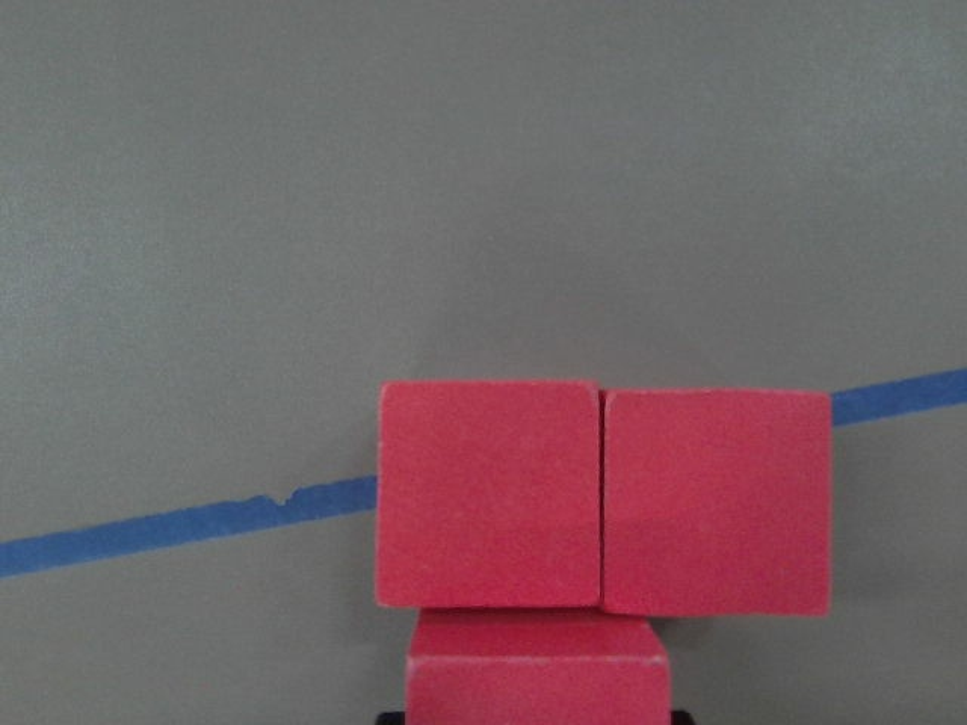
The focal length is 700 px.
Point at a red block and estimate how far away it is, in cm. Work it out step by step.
Pixel: (579, 665)
Endpoints: (408, 667), (667, 667)
Size in the image = 667 − 408 = 259 px
Actual size ≈ 5.2 cm
Distance = focal length × actual size / size in the image = 700 × 5.2 / 259 = 14.1 cm
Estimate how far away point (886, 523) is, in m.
0.206
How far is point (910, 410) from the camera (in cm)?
20.7
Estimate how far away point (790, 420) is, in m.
0.157
